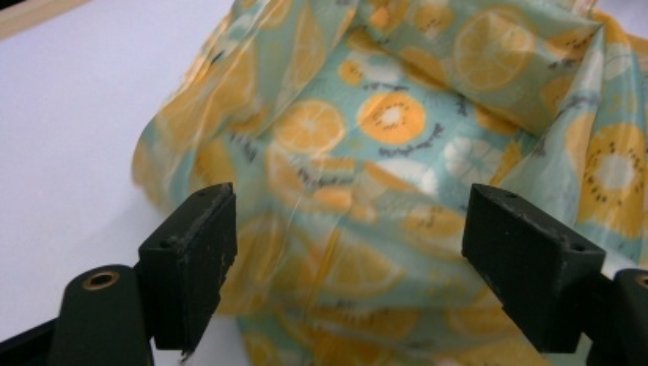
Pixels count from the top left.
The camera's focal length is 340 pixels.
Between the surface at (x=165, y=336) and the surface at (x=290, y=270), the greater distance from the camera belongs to the surface at (x=290, y=270).
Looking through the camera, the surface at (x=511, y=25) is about 19.5 cm away.
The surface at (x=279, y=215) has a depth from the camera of 11.0 cm.
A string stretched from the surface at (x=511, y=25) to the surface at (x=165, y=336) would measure 22.4 cm.
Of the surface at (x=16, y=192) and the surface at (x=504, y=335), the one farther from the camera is the surface at (x=16, y=192).
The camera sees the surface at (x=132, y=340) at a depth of 5.1 cm.
